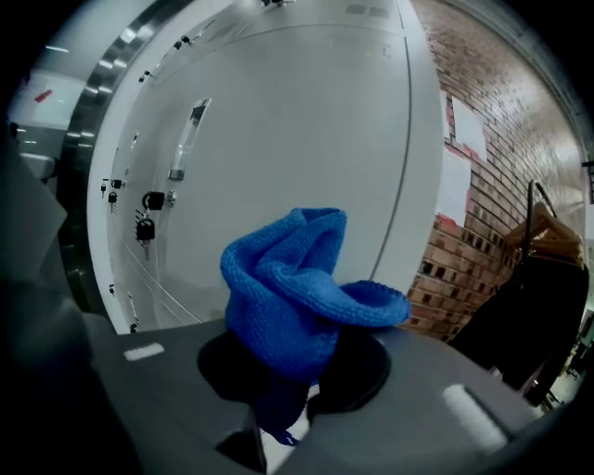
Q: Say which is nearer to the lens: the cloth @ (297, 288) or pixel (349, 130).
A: cloth @ (297, 288)
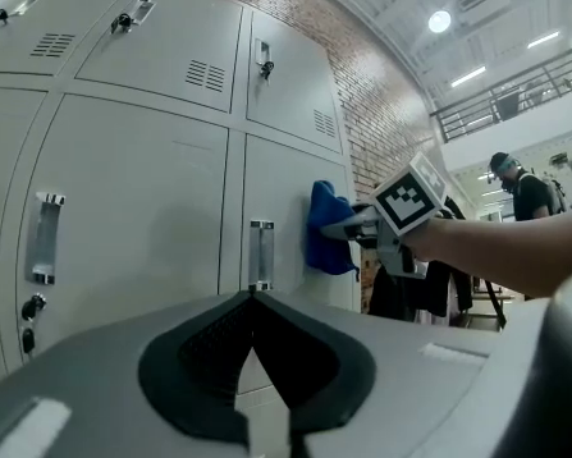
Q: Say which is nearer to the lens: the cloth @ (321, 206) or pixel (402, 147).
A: cloth @ (321, 206)
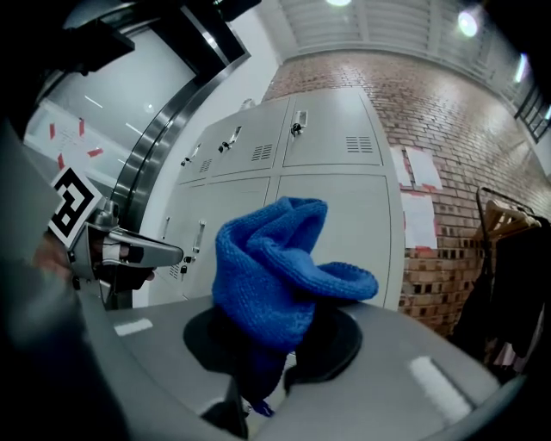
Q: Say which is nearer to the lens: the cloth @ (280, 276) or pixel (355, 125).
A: cloth @ (280, 276)
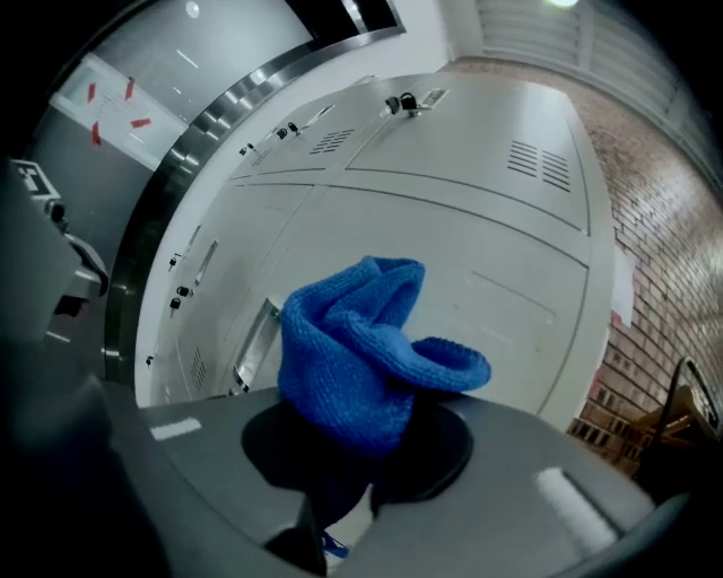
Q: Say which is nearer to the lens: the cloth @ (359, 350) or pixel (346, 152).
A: cloth @ (359, 350)
